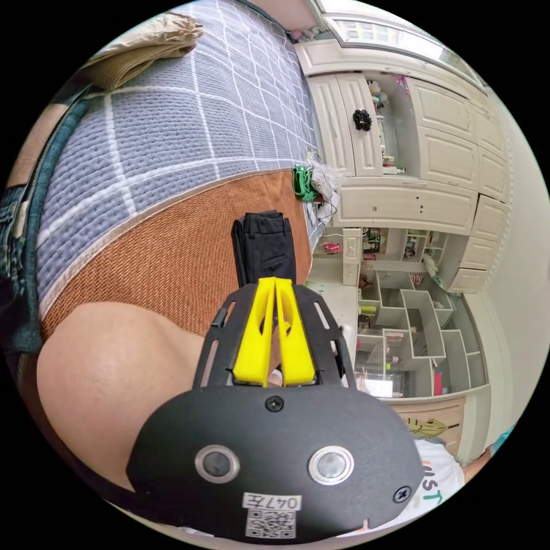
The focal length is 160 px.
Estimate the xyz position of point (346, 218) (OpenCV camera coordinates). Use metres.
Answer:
(0.900, -0.775, 1.868)

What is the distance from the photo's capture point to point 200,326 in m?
0.328

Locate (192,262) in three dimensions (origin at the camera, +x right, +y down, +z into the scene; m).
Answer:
(-0.176, -0.035, 0.313)

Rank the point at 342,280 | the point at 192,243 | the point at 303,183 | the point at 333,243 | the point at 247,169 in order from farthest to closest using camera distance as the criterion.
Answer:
the point at 342,280 → the point at 333,243 → the point at 303,183 → the point at 247,169 → the point at 192,243

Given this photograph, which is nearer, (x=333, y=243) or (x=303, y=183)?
(x=303, y=183)

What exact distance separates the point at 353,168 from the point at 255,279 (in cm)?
181.3

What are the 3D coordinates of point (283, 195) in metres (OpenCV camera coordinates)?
(0.036, -0.426, 0.754)

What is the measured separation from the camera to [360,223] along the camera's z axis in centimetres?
183.4

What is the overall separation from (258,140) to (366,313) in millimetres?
2628

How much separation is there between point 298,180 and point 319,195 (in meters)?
0.558

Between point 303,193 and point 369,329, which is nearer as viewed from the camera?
point 303,193

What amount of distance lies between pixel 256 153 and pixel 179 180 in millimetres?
402

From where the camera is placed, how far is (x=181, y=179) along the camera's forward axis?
252mm

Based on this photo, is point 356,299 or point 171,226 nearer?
point 171,226

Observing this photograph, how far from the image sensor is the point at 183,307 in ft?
0.935

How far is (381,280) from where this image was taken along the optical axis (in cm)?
288.6

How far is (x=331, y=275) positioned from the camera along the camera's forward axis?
291.4 centimetres

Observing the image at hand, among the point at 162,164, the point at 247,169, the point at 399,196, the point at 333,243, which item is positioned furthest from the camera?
the point at 333,243

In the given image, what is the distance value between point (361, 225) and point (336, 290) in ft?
3.901

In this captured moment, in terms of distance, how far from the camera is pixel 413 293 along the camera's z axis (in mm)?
2219

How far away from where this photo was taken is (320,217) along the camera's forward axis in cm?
158.7

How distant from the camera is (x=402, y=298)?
2.197 meters

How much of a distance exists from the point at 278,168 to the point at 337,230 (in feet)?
5.263
